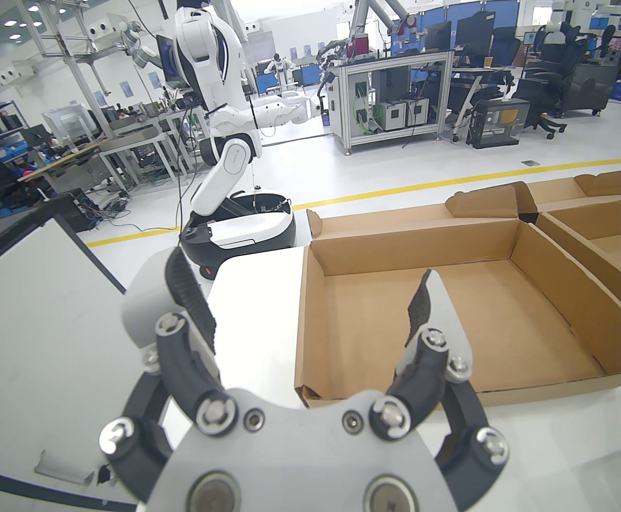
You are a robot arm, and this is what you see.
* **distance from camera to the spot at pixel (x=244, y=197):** 5.3 ft.
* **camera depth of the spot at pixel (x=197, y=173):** 10.8 ft.
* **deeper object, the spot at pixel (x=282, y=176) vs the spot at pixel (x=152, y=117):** The spot at pixel (x=152, y=117).
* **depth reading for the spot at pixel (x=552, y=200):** 1.6 ft.
